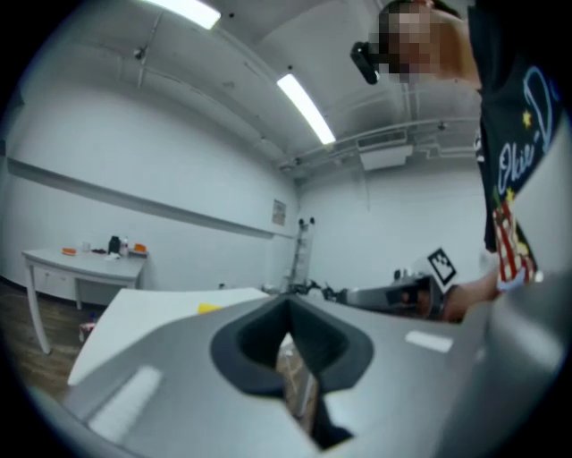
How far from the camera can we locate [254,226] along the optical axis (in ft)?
8.433

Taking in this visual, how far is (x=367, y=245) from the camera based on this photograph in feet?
8.041

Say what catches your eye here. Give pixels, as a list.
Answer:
- corn cob (208, 308)

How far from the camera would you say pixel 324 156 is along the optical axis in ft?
9.100

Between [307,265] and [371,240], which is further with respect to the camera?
[307,265]

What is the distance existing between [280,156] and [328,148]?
1083 mm

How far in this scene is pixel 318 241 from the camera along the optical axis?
3153 millimetres

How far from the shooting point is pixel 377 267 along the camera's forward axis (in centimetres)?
225.0

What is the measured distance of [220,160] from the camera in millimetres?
2011

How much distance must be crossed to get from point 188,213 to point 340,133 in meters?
3.143

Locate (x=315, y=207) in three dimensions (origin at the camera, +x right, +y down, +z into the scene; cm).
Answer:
(71.4, -52.8, 339.5)

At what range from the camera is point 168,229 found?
4.873 ft

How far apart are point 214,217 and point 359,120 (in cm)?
308.7

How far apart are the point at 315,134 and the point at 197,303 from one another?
308.2cm

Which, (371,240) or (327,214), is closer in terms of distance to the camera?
(371,240)

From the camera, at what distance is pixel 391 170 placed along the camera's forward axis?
235.4 cm

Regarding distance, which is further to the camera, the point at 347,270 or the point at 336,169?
the point at 336,169

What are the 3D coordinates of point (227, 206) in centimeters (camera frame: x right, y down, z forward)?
(-99.9, -37.4, 213.2)
